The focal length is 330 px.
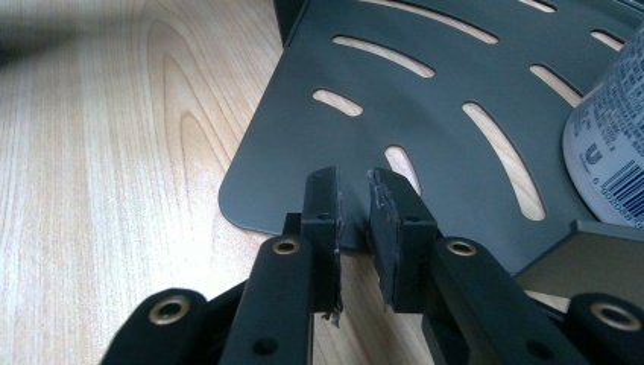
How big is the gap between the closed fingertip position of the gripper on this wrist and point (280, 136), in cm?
4.5

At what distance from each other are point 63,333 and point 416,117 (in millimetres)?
147

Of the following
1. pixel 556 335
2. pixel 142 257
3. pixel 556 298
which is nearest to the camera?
pixel 556 335

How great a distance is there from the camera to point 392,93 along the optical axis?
14.6 cm

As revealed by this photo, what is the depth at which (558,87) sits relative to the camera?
0.14 m

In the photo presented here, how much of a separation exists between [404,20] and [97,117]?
16.2 centimetres

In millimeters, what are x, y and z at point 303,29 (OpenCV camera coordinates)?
(-10, -82, 177)

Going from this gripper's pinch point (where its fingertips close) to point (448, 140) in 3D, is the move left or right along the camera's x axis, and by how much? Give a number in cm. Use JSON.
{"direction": "right", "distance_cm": 4.1}

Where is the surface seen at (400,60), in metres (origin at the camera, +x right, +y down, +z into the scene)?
(0.038, -0.058, 0.158)

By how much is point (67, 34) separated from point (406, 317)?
9.54 inches

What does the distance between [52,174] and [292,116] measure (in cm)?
10.6

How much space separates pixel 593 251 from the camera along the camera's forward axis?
73mm

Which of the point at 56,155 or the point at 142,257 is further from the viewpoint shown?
the point at 56,155

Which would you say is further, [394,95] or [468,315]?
[394,95]

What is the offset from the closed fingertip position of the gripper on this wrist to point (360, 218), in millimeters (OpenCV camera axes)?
(3, 4, -13)

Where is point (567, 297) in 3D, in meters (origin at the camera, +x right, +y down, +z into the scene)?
(0.070, 0.033, 0.093)

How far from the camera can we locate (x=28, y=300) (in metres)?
0.11

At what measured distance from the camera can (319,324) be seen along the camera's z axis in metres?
0.10

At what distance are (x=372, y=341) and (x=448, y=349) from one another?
3.7cm

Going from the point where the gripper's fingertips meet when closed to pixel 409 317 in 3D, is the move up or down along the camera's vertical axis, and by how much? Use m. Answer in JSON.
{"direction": "down", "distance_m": 0.034}

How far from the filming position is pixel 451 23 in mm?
170

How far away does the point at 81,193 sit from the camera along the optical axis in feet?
0.44

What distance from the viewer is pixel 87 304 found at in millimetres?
109

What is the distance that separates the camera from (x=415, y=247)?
0.07 m

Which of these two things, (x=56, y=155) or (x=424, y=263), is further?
(x=56, y=155)

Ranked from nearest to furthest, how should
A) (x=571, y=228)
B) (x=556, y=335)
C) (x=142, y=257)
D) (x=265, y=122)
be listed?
(x=556, y=335)
(x=571, y=228)
(x=142, y=257)
(x=265, y=122)

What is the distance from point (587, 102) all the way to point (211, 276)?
0.14 m
